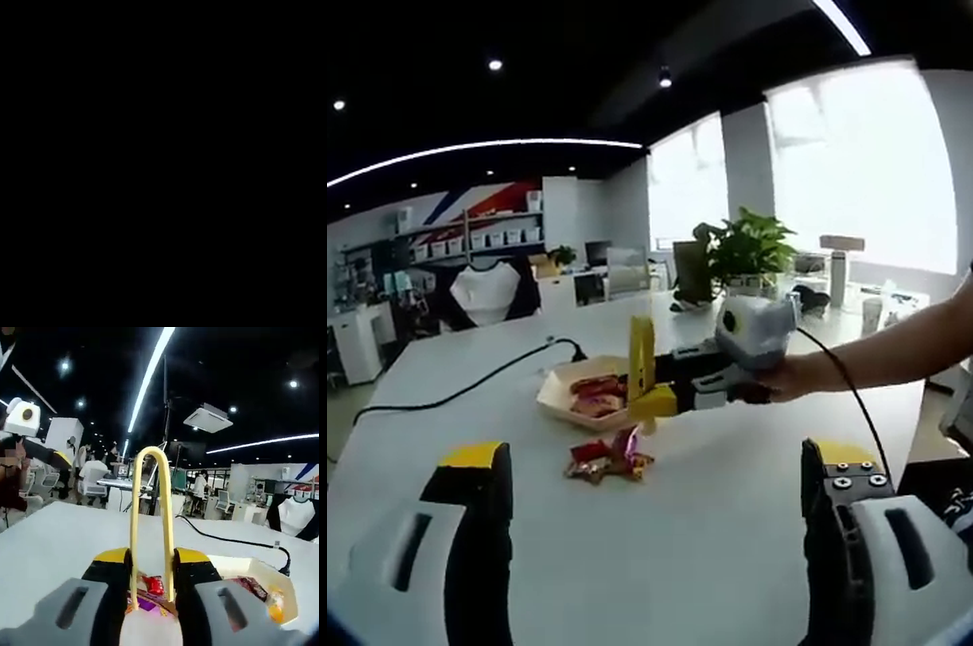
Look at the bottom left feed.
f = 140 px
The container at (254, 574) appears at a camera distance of 0.6 feet.
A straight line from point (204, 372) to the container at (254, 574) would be 9.0 feet long.
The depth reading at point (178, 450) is 6.2 feet.
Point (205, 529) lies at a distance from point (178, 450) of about 5.0 feet.
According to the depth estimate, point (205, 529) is 1.8 feet from the camera.
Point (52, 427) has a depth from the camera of 11.2 feet.
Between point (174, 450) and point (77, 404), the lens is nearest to point (174, 450).
